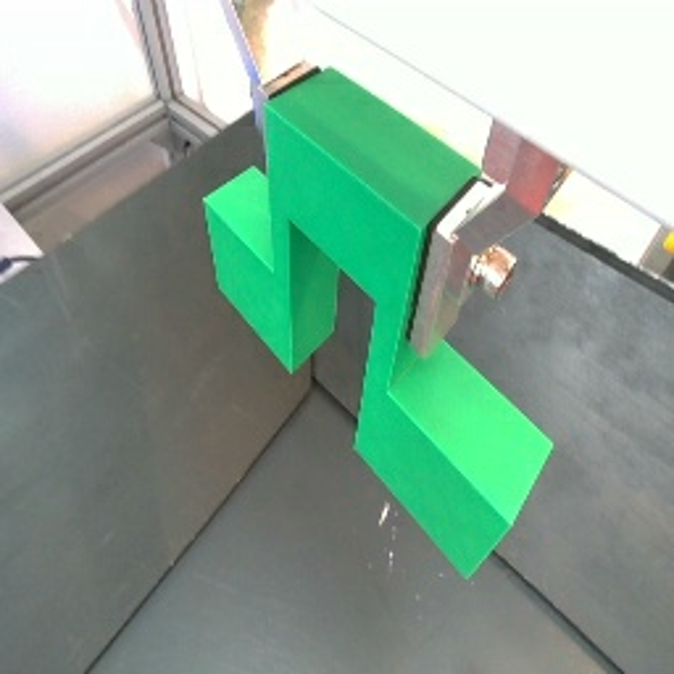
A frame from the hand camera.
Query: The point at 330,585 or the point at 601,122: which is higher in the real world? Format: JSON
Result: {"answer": "point at 601,122"}
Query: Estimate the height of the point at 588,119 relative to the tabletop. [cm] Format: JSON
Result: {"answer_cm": 33.3}
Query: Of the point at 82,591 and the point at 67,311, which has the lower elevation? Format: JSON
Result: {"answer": "point at 82,591"}
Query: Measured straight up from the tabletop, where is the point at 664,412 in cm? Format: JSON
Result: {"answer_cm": 11.2}
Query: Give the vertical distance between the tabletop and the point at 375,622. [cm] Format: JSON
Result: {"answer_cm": 0.0}
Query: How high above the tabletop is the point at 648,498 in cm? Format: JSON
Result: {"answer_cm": 7.7}
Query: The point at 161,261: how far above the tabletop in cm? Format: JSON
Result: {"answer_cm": 12.9}
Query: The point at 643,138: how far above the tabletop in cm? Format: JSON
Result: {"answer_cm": 33.4}
